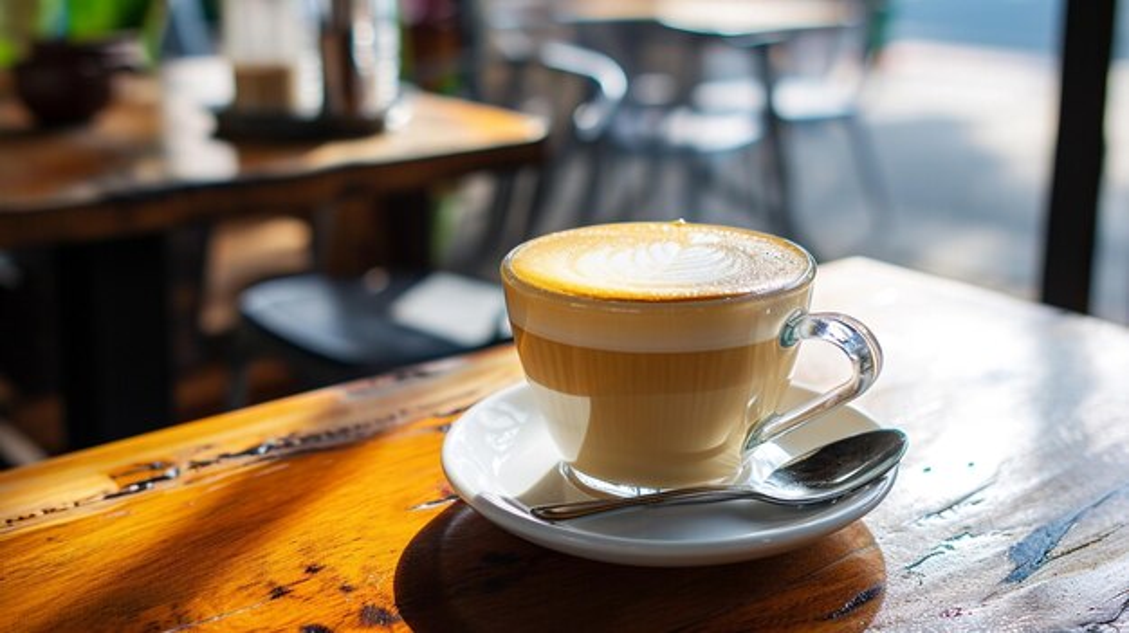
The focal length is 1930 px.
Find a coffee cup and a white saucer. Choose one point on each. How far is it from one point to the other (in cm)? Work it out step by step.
Coffee cup: at (668, 348), depth: about 62.0 cm
White saucer: at (655, 534), depth: about 61.2 cm
Offset in the image plane: about 5.9 cm
Depth offset = 62.0 - 61.2 = 0.8 cm
Straight-line distance = sqrt(offset in the image plane^2 + depth offset^2) = sqrt(5.9^2 + 0.8^2) = 6.0 cm
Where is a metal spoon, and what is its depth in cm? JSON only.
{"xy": [780, 484], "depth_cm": 64.3}
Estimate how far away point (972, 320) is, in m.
0.854
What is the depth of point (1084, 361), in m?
0.793
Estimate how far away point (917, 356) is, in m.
0.804
